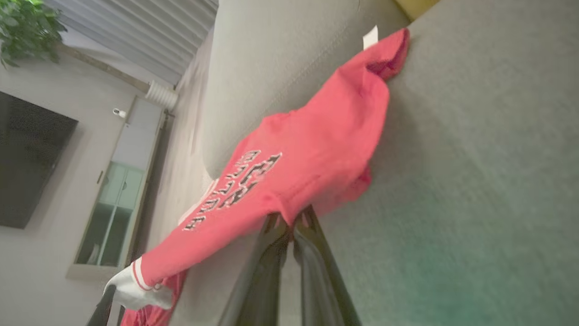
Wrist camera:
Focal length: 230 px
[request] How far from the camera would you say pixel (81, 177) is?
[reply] about 2.19 metres
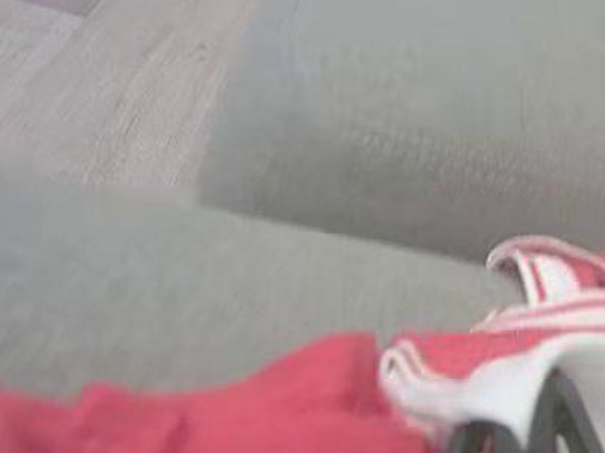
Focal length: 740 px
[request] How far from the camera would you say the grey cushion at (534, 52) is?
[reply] about 0.46 metres
